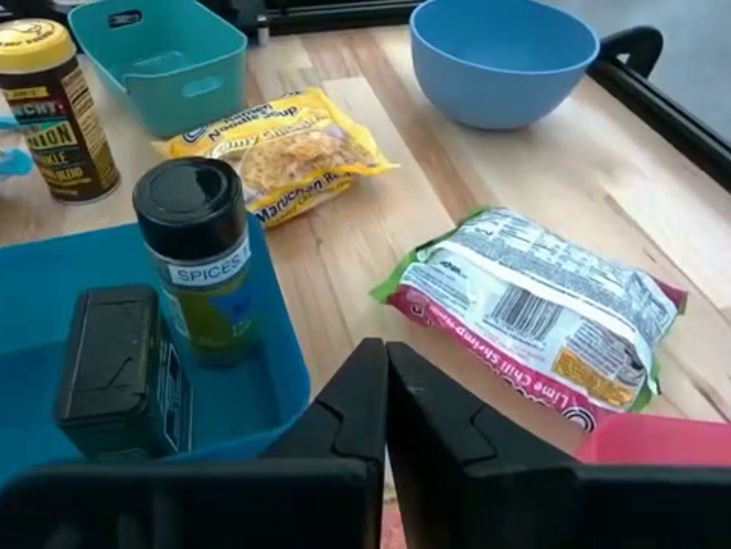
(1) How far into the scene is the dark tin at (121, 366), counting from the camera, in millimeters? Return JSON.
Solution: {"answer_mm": 169}
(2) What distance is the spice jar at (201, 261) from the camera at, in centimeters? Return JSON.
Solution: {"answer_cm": 20.3}
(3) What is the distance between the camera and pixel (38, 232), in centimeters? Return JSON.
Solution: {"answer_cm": 31.9}
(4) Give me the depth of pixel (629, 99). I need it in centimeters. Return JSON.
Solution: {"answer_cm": 47.4}
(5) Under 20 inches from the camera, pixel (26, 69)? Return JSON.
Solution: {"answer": true}
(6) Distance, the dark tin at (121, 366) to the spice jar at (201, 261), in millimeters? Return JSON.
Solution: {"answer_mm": 53}
